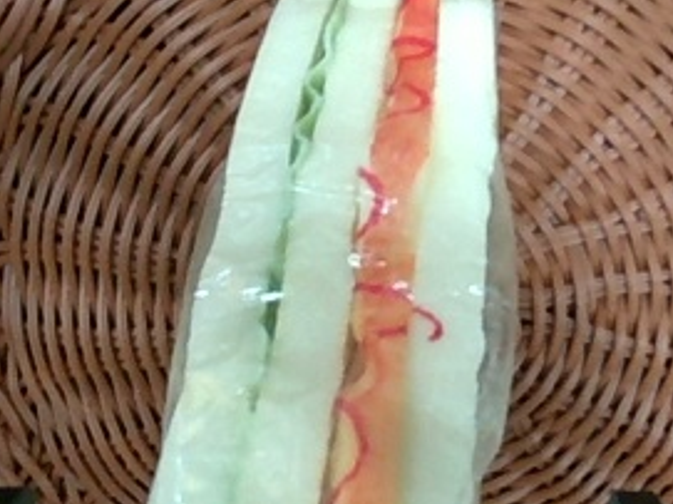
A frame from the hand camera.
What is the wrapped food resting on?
It is resting on a brown woven wicker surface.
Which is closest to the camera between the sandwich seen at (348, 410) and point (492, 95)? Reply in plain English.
The sandwich seen at (348, 410) is nearer the lens.
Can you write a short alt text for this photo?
A layered sandwich in clear wrap lies on brown wickerwork.
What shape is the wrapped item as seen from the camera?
It is long and narrow, getting wider toward the bottom of the photo.
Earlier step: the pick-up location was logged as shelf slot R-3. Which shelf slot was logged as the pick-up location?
The pick-up location was logged as shelf slot R-3.
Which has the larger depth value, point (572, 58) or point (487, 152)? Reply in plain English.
Point (572, 58) is deeper.
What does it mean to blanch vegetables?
Boil briefly, then cool in ice water
